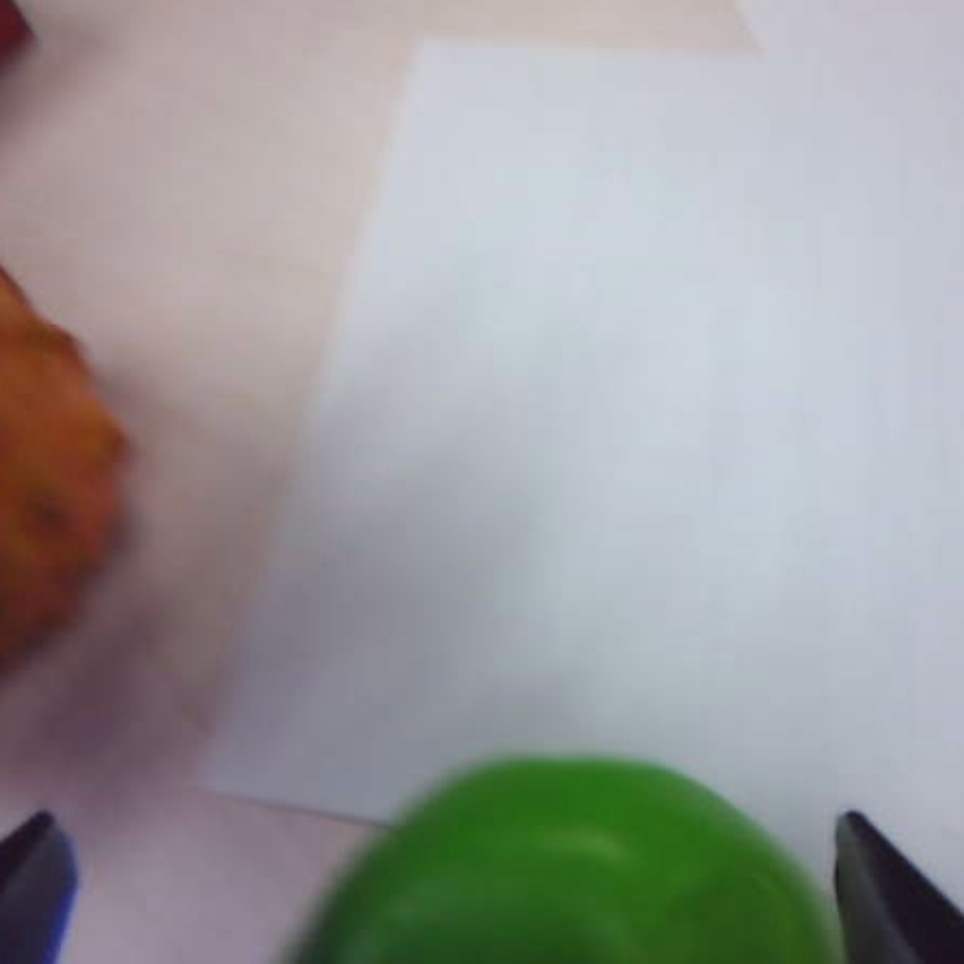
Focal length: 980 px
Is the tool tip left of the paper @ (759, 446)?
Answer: yep
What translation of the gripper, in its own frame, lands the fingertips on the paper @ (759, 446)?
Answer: 5.4 cm to the right; 3.1 cm down; 12.1 cm forward
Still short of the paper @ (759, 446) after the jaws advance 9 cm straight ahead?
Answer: yep
